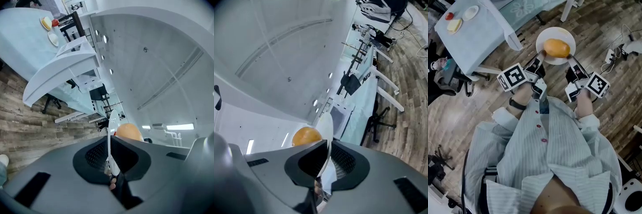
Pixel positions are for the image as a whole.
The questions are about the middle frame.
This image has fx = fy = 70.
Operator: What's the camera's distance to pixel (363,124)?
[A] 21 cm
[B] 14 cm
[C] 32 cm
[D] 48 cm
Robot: D
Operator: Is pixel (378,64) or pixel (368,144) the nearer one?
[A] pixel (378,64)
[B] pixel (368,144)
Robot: B
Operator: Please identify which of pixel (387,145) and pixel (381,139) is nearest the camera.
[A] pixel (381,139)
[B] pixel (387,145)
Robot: B
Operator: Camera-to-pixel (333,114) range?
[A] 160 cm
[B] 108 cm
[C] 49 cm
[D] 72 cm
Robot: D
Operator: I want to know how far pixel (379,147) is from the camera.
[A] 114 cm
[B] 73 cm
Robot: B
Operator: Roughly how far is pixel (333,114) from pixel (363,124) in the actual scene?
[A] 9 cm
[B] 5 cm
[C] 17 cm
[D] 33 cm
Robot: D
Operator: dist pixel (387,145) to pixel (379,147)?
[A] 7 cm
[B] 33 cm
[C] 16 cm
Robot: C
